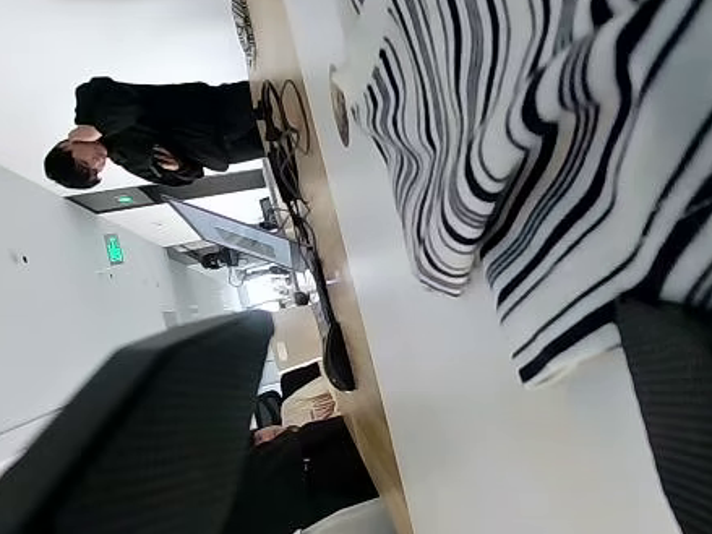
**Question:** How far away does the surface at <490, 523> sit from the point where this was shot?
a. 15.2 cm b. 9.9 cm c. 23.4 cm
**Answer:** c.

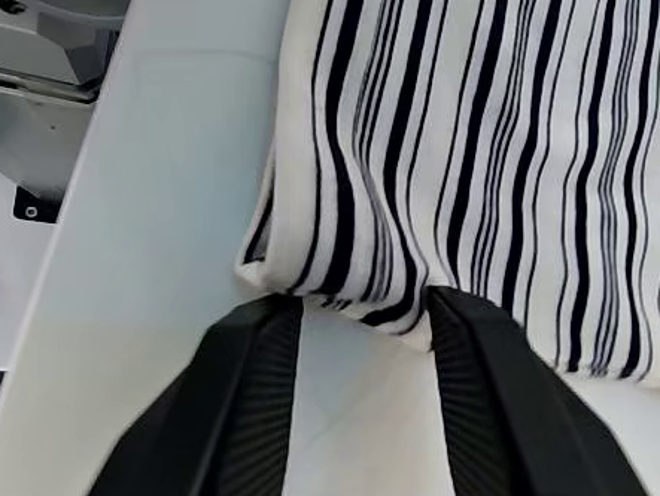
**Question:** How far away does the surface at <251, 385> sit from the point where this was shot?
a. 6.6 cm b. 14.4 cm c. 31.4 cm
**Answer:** a.

